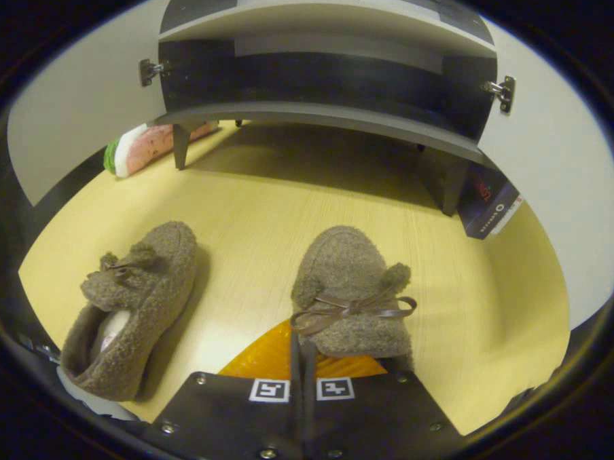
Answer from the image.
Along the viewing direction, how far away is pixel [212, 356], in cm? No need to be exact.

14 centimeters

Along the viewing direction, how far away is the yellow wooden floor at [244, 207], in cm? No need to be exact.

27 centimeters

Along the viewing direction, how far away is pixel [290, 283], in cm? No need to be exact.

20 centimeters

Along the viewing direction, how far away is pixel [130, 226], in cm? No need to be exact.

24 centimeters

